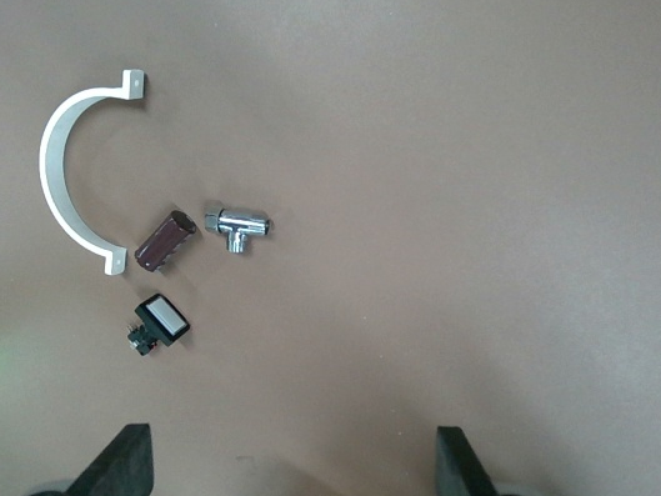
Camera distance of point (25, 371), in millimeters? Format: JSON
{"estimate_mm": 554}

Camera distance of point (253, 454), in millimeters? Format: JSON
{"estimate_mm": 520}

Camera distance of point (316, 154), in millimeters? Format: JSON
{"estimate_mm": 444}

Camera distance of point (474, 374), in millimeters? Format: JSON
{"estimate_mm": 457}

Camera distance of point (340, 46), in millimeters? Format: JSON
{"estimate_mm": 422}

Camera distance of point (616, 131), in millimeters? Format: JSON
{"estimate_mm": 396}

